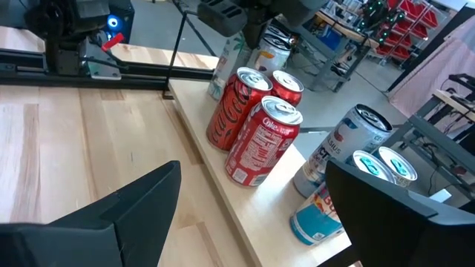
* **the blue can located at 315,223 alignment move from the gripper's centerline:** Right 8.7 cm, down 15.3 cm
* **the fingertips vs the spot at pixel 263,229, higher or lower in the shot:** Higher
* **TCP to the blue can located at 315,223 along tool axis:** 14.0 cm
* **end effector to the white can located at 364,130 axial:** 18.3 cm
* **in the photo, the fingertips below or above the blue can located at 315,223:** Above
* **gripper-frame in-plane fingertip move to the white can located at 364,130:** Right 14.7 cm, down 4.7 cm
